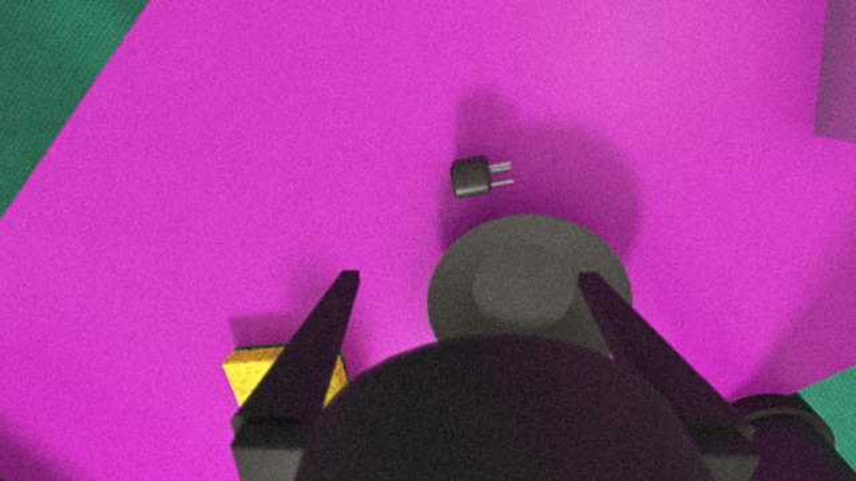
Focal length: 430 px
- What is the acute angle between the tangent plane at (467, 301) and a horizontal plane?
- about 41°
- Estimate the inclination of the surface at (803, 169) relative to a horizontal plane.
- about 0°
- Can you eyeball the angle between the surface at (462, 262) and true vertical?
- about 47°
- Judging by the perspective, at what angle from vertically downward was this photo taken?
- about 23°
